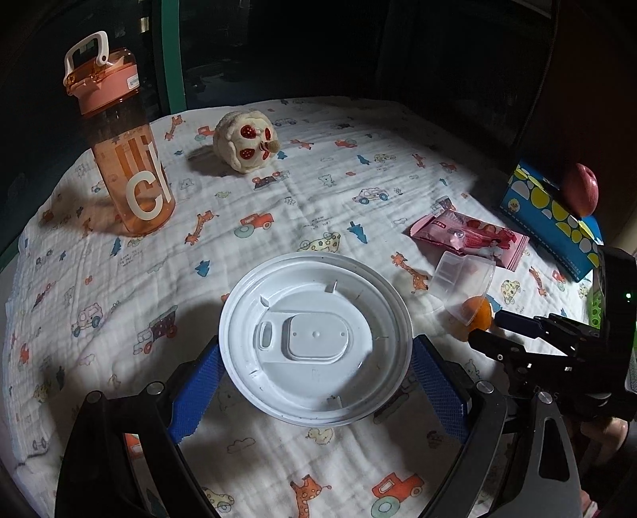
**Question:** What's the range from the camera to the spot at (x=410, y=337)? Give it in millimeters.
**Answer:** Estimated at 115 mm.

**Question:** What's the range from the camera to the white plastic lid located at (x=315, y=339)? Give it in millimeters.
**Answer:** Estimated at 120 mm.

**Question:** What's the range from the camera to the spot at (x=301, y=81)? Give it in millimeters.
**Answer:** Estimated at 465 mm.

